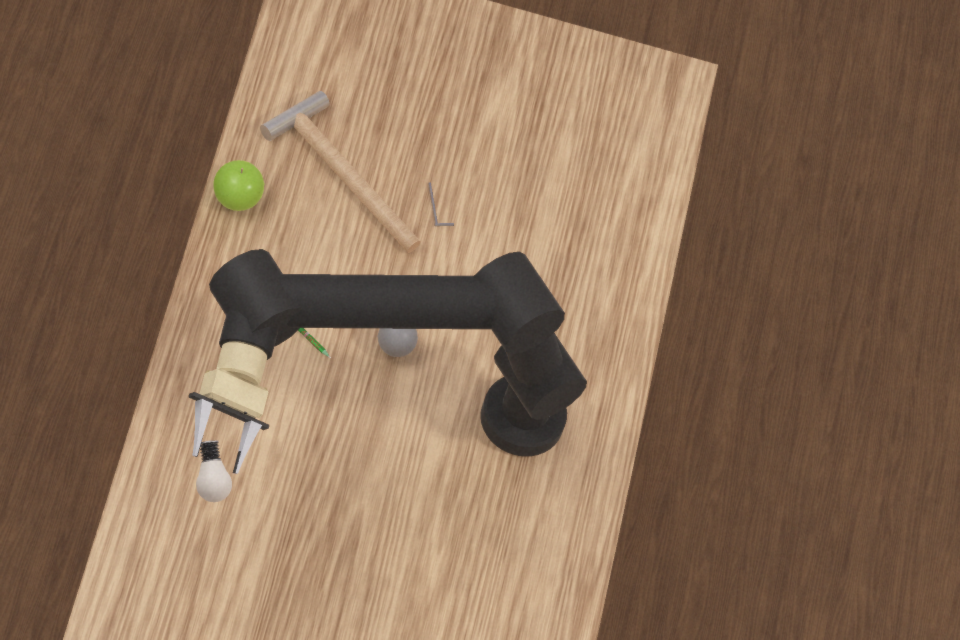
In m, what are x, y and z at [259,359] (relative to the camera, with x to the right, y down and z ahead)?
(-0.282, 0.051, 4.154)

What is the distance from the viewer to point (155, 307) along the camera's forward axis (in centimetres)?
548.7

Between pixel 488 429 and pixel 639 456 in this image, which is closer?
pixel 488 429

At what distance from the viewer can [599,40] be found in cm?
496.1

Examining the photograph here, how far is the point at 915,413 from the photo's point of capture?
18.533 ft

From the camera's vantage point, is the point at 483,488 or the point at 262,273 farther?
the point at 483,488

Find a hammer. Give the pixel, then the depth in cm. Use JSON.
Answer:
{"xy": [338, 163], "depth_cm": 472.8}

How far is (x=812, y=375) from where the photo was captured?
18.543 ft

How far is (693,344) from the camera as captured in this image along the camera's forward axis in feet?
18.51

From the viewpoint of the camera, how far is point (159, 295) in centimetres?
550.1

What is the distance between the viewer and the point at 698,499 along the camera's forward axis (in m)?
5.48

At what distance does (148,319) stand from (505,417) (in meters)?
1.11

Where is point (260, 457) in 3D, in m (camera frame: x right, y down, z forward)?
(-0.303, 0.190, 4.479)

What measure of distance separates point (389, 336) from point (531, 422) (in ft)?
0.77

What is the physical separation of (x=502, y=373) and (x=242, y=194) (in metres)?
0.47

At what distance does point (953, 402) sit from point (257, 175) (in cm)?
157.9

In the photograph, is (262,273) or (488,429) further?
(488,429)

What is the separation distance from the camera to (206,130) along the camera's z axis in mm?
5694
